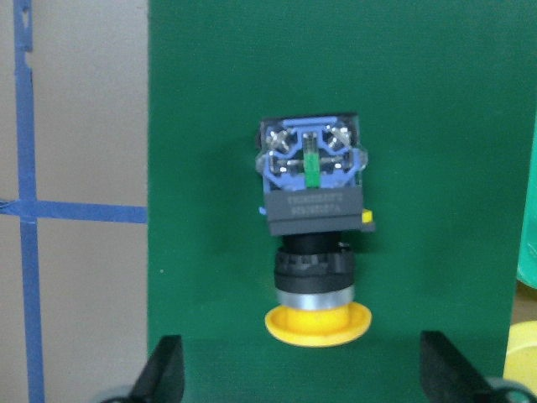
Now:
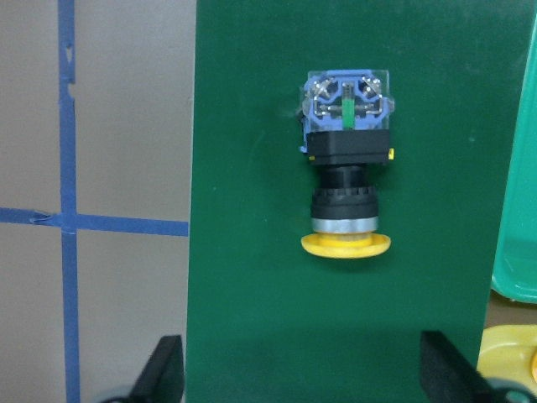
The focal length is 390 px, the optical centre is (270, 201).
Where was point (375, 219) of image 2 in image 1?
moved
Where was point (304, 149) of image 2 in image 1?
moved
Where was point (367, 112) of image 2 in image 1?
moved
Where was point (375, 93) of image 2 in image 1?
moved
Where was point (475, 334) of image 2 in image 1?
[501, 329]
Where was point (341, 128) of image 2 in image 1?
moved
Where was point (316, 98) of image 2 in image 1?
moved
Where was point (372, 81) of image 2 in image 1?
moved
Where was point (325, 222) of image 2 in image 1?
moved
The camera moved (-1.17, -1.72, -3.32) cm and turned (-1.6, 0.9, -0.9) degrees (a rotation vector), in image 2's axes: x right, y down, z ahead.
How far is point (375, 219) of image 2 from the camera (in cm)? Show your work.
Match in image 1: it moved, so can't triangulate
Estimated depth: about 16.5 cm
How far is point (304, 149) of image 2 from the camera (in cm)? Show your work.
Match in image 1: it moved, so can't triangulate
Estimated depth: about 17.7 cm
